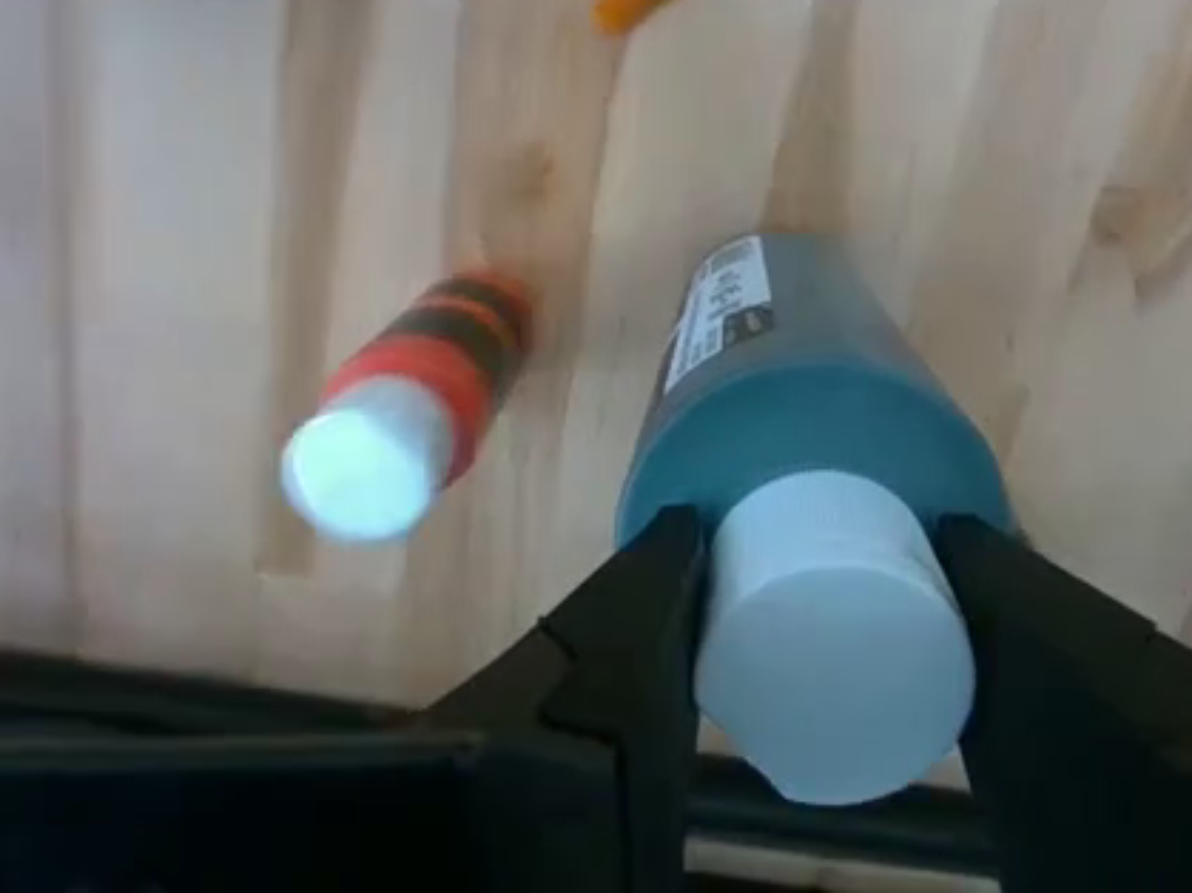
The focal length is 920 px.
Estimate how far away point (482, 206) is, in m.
0.249
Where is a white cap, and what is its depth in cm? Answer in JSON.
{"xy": [834, 649], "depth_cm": 8.4}
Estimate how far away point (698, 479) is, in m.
0.106
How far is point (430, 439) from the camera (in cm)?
17.5
